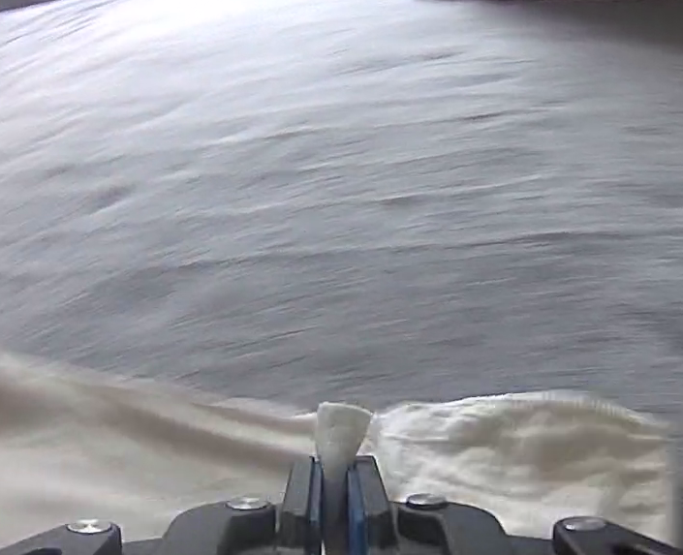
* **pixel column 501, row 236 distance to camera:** 0.341 m
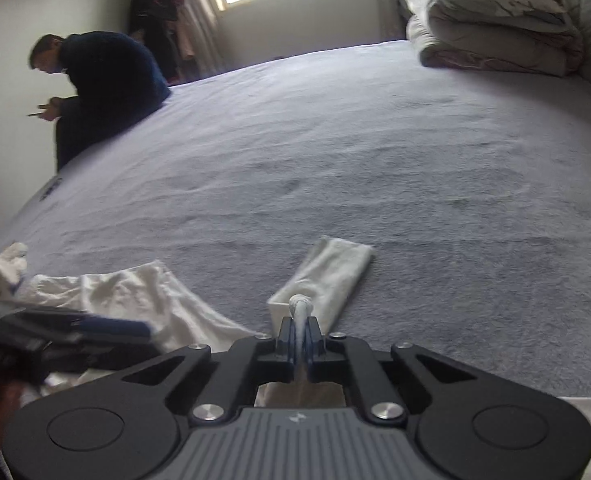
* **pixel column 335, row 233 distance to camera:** 0.279 m
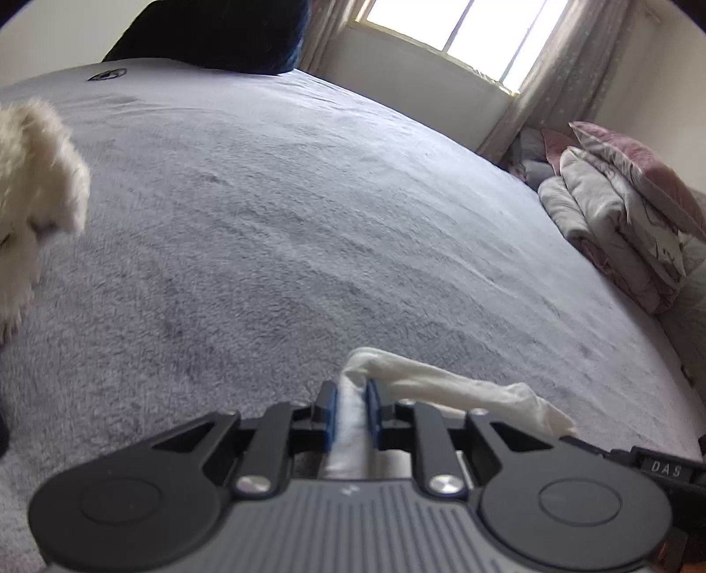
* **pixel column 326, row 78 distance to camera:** 2.042 m
